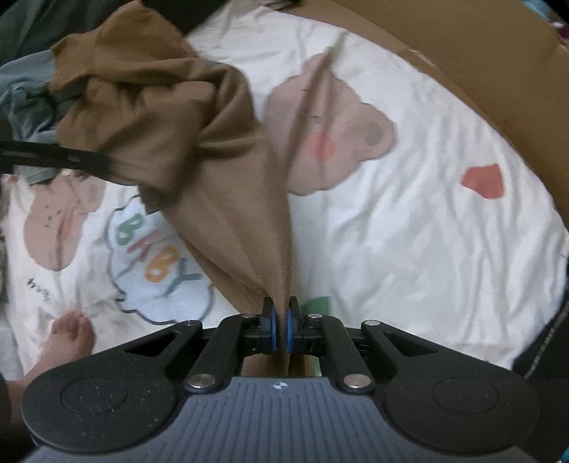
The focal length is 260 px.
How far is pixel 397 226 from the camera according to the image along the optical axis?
0.266 meters

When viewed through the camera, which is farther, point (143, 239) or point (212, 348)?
point (143, 239)

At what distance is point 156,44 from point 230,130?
26.3 centimetres

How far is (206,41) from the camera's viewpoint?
0.348 m

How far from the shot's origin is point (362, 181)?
279 millimetres

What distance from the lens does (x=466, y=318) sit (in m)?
0.236

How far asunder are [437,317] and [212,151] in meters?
0.273

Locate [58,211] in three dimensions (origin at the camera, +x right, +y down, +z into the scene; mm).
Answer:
(-367, -58, 325)

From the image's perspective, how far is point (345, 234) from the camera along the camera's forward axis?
0.884 ft

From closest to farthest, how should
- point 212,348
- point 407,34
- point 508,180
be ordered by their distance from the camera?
point 212,348, point 508,180, point 407,34

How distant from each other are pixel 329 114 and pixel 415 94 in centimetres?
13.8

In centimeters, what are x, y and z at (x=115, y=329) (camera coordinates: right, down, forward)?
(-21.1, 10.6, 28.2)

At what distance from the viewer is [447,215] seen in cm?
26.1

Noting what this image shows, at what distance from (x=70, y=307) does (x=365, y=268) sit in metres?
0.400

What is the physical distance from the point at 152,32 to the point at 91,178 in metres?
0.252

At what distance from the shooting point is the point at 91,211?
319 mm

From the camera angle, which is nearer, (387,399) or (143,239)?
(387,399)

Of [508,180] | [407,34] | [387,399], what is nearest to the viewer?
[387,399]

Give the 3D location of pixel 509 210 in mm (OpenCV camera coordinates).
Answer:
(291, -46, 249)

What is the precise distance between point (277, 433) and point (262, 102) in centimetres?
35.1

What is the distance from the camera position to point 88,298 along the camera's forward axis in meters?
0.295

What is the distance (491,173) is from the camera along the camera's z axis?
263 mm
